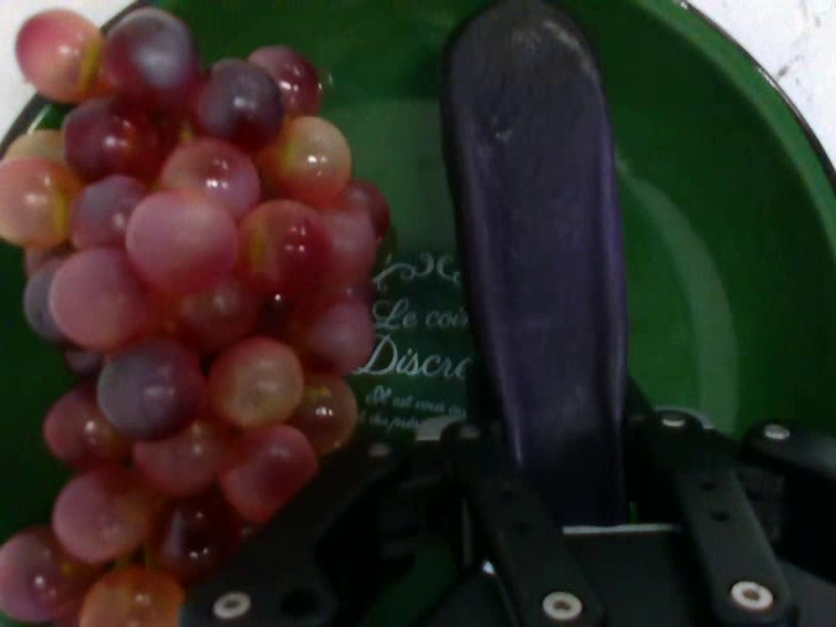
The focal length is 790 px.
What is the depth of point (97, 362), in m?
0.18
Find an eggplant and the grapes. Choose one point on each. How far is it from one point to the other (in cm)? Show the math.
Eggplant: at (542, 237), depth: about 17.0 cm
Grapes: at (196, 325), depth: about 16.0 cm
Offset across the image: about 7.4 cm
Depth offset = 17.0 - 16.0 = 1.0 cm
Straight-line distance = sqrt(offset across the image^2 + depth offset^2) = sqrt(7.4^2 + 1.0^2) = 7.5 cm
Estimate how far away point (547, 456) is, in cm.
16.5
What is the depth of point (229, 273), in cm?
15.7
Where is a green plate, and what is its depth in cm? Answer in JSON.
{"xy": [730, 261], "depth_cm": 20.1}
